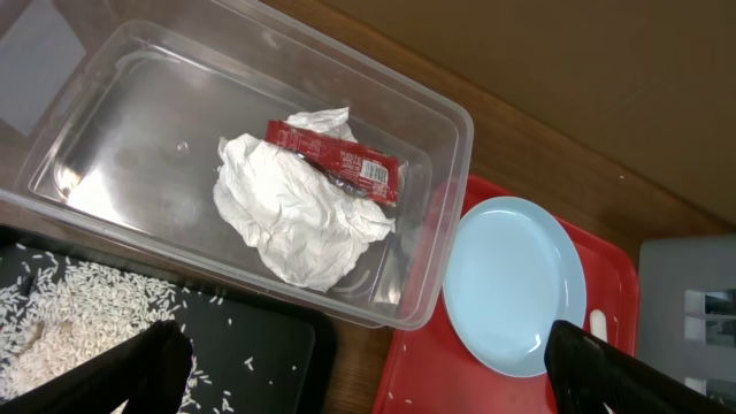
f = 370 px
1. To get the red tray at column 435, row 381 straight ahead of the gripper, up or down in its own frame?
For pointing at the red tray at column 435, row 381, the required vertical shift in the end effector's frame is down.
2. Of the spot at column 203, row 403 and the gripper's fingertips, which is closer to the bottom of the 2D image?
The spot at column 203, row 403 is nearer the bottom of the 2D image than the gripper's fingertips.
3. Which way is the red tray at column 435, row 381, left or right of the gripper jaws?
I'm going with right.
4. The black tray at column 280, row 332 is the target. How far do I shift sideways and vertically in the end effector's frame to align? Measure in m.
It's 0.075 meters left and 0.162 meters down in the gripper's frame.
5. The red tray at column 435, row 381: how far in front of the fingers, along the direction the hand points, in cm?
Roughly 17.4 centimeters.
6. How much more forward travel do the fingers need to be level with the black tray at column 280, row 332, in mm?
Approx. 166 millimeters.
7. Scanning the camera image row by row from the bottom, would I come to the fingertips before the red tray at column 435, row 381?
No.
